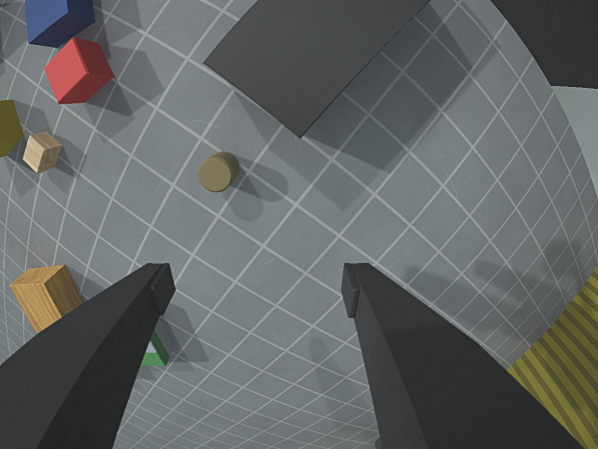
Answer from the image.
The z-distance from the camera to the box at column 306, row 51 is 11 centimeters.
Between the cylinder at column 219, row 171 and the surface at column 446, row 259, the one more in the foreground is the cylinder at column 219, row 171.
The range from the camera to the surface at column 312, row 398 is 26 centimeters.
distance from the block at column 78, row 71 to the box at column 306, row 51 is roughly 13 centimeters
